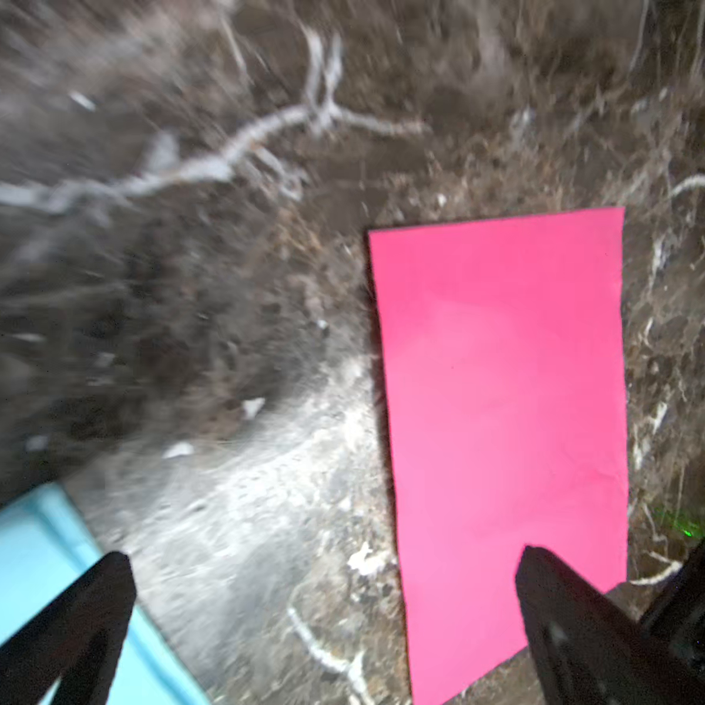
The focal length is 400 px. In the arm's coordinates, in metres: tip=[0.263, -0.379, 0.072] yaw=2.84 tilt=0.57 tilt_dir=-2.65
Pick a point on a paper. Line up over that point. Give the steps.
Paper: pixel (496, 295)
Spot straight below the gripper: (257, 476)
Offset right in the picture ≈ 0.114 m
Offset up in the picture ≈ 0.065 m
Picture right, in the arm's axes = (cos(yaw), sin(yaw)) = (cos(2.84), sin(2.84)) = (-0.955, 0.297)
Picture up, in the arm's axes = (-sin(yaw), cos(yaw)) = (-0.297, -0.955)
Move = offset right × picture right + offset up × picture up = 0.114 × (-0.955, 0.297) + 0.065 × (-0.297, -0.955) = (-0.128, -0.028) m
New position = tip + move = (0.263, -0.379) + (-0.128, -0.028) = (0.135, -0.407) m
Distance to move = √((-0.128)² + (-0.028)²) = 0.131 m
Lined up to begin with (within 0.02 m)? 0.131 ≥ 0.02, so no
